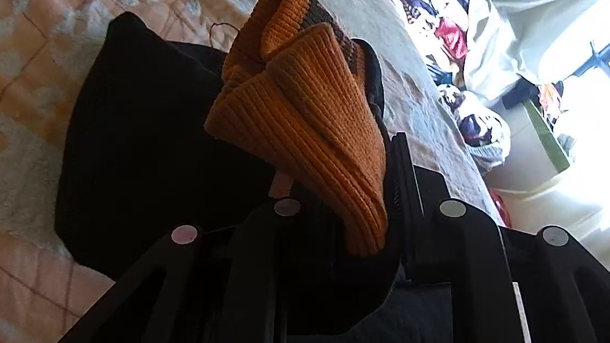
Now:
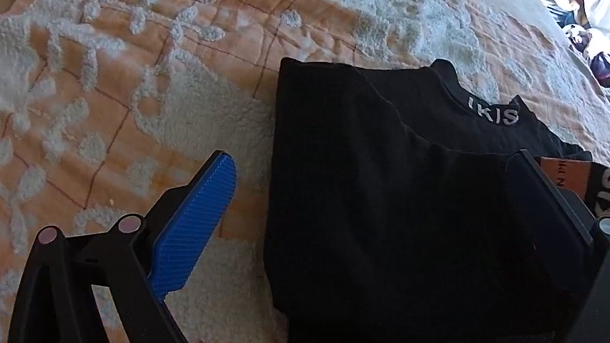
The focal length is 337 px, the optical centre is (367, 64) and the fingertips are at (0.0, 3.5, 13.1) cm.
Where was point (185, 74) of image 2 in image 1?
[99, 25]
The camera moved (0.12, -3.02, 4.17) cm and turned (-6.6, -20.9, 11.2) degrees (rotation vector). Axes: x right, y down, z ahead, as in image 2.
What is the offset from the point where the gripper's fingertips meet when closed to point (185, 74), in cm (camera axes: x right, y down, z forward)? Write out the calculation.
Same point in image 1: (99, 25)
Lens distortion: too large to triangulate
Depth ≈ 21.1 cm
Right of the camera ≈ -12.8 cm
Down from the camera ≈ 0.7 cm
Offset = (right, down, depth) - fingertips = (-12.8, 0.7, 21.1) - (0.0, 3.5, 13.1) = (-12.8, -2.8, 8.0) cm
Would the fingertips close on that exact spot? no
